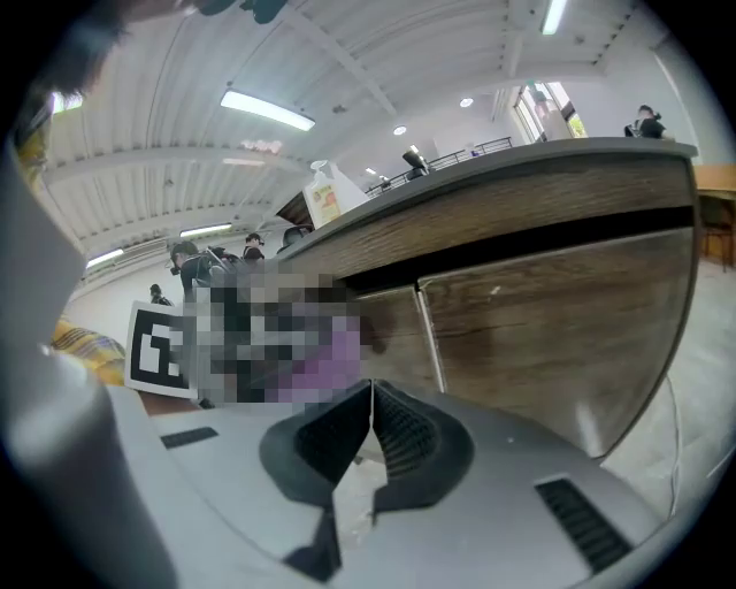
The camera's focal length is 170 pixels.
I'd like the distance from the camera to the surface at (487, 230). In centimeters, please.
The camera is 12.9 cm from the surface at (487, 230).
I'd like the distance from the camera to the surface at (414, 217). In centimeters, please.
The camera is 15.3 cm from the surface at (414, 217).
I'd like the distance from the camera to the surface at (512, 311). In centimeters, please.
The camera is 14.3 cm from the surface at (512, 311).
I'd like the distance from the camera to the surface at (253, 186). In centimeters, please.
The camera is 278.7 cm from the surface at (253, 186).
